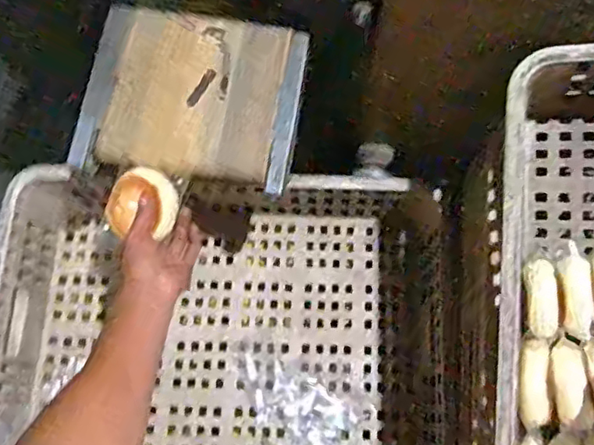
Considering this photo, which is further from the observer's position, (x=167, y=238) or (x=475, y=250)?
(x=475, y=250)

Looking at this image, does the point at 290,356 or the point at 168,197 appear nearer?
the point at 168,197

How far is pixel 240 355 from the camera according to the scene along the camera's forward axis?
0.953 m

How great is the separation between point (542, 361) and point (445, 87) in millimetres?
462

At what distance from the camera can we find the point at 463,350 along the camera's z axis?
34.55 inches

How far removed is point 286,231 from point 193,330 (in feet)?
0.683

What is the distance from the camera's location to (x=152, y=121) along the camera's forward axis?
0.747 m

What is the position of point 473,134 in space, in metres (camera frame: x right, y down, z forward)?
(0.269, -0.134, 0.918)

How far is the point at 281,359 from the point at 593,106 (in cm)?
56.7

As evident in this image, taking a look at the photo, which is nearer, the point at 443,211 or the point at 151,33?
the point at 151,33

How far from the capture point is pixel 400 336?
3.047ft

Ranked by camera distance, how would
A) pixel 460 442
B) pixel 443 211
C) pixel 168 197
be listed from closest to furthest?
pixel 168 197
pixel 460 442
pixel 443 211

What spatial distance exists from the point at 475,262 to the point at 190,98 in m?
0.468

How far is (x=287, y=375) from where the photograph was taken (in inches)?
37.10

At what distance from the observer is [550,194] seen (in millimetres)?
706

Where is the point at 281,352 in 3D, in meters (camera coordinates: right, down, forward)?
(-0.023, 0.199, 0.953)

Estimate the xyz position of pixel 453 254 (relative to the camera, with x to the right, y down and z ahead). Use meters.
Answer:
(0.237, 0.049, 0.915)

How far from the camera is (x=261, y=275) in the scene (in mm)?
979

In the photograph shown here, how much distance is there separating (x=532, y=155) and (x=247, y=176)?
1.112 ft

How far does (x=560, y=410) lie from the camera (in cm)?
62.6

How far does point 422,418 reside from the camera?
87.8 centimetres

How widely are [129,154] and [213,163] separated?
0.099 m

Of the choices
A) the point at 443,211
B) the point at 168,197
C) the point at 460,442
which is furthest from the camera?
the point at 443,211
